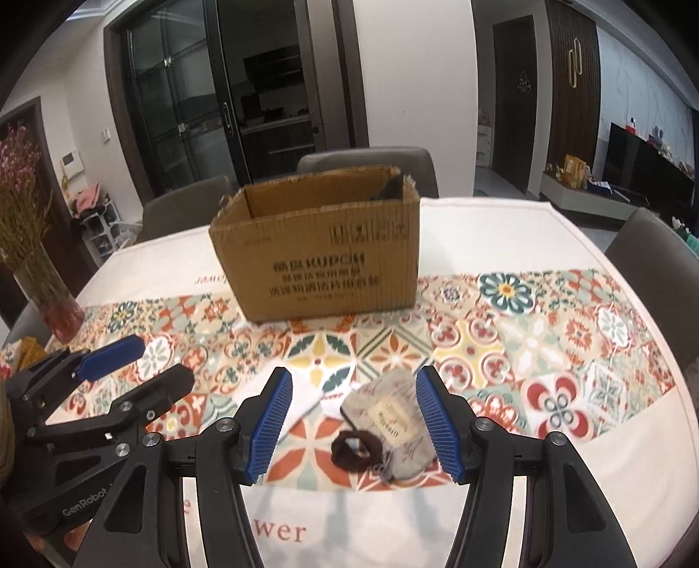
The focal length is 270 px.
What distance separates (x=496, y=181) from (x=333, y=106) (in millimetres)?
2273

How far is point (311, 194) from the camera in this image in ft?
1.231

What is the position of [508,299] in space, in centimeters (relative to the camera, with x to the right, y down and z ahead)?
(22.4, -0.2, 34.4)

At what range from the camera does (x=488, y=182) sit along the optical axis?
8.455 feet

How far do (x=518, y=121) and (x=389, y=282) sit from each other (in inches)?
122.92

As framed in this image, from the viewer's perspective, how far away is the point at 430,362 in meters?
0.290

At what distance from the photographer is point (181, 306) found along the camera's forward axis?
0.410 m

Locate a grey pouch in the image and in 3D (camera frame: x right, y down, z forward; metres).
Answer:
(393, 417), at (0.037, 0.107, 0.230)

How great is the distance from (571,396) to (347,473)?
26.4 cm

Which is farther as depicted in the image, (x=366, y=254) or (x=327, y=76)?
(x=327, y=76)

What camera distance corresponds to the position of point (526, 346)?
0.284 metres

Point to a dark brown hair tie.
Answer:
(356,450)

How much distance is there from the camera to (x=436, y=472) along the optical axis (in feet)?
0.664

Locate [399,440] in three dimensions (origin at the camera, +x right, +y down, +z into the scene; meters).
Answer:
(0.041, 0.124, 0.216)

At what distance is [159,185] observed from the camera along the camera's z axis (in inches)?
54.59

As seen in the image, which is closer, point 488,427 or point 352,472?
point 488,427

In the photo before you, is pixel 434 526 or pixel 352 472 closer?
pixel 434 526

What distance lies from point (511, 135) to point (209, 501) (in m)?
3.491

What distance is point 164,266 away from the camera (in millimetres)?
530
